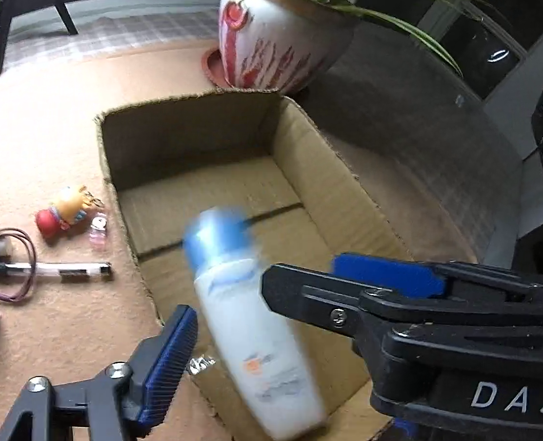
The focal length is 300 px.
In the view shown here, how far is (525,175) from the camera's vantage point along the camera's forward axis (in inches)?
31.63

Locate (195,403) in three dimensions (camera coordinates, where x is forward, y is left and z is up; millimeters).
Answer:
(159, 49, -114)

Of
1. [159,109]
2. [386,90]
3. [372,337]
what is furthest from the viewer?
[386,90]

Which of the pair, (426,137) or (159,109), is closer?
(159,109)

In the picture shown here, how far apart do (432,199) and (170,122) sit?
0.358m

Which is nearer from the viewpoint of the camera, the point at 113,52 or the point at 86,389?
the point at 86,389

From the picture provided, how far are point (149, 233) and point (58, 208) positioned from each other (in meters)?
0.073

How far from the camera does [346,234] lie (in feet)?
0.805

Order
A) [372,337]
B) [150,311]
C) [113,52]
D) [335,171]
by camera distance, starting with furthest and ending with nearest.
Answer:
[113,52], [335,171], [150,311], [372,337]

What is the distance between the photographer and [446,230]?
360 mm

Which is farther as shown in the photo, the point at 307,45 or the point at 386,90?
the point at 386,90

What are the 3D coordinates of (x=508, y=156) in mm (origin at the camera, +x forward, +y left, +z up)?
(819, -855, 240)

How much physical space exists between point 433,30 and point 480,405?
1.525m

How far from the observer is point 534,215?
1.702 ft

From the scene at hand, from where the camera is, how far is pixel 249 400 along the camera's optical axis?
0.153 m

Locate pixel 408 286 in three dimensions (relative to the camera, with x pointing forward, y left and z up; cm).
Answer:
(13.1, -6.6, -3.1)

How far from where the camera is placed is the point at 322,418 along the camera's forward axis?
157 mm

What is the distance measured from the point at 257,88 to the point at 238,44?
0.205 ft

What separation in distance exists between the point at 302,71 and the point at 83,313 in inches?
11.99

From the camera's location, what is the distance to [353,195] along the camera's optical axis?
0.763ft

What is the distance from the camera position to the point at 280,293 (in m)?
0.105

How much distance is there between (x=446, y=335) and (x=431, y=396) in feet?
0.041

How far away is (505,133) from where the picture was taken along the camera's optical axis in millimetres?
1005
